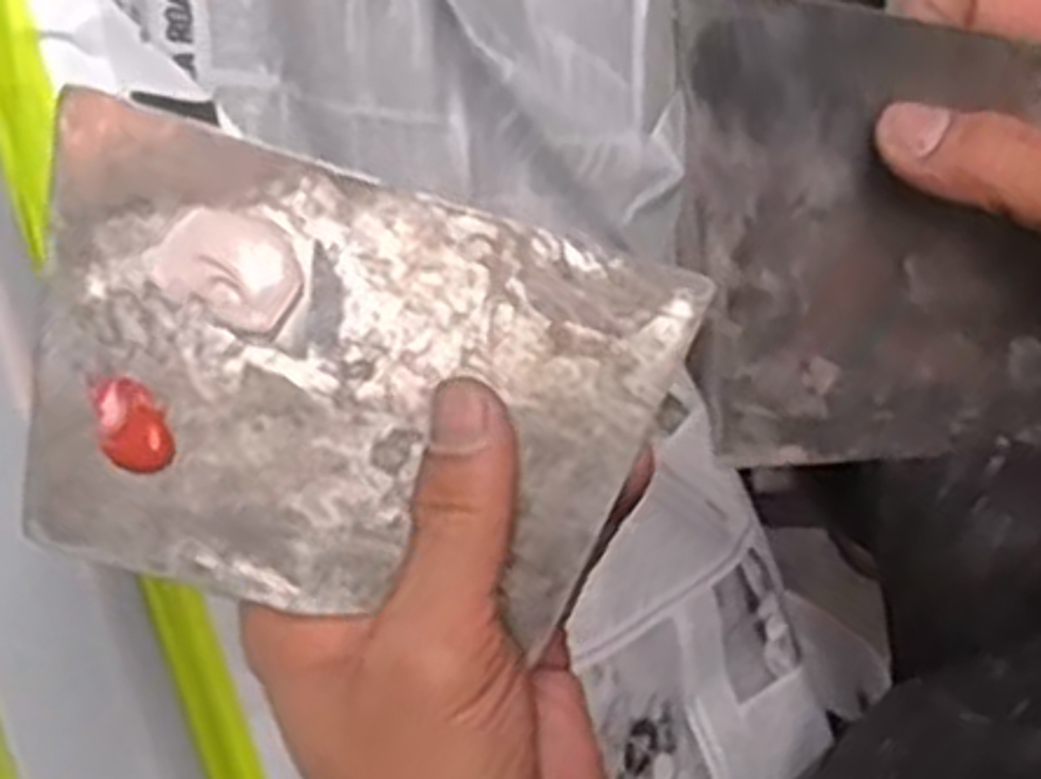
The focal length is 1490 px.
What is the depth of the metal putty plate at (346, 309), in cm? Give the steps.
Endpoints: (46, 253), (654, 439)
Physical span ≈ 13.9 cm
Span in the image = sqrt((654 - 46)^2 + (439 - 253)^2) = 636 px
Depth = focal length * physical span / span in the image = 1490 * 13.9 / 636 = 32.6 cm
